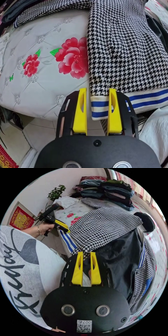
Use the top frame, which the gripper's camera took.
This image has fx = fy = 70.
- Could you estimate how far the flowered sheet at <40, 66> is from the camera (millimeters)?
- That's 227 mm.
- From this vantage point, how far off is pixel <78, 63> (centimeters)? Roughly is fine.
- Depth: 22 cm.
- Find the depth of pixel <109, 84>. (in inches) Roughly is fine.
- 7 in.
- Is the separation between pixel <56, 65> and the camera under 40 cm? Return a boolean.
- true
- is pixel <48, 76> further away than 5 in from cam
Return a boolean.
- true
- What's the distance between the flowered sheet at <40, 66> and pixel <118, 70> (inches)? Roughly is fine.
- Approximately 10 in.
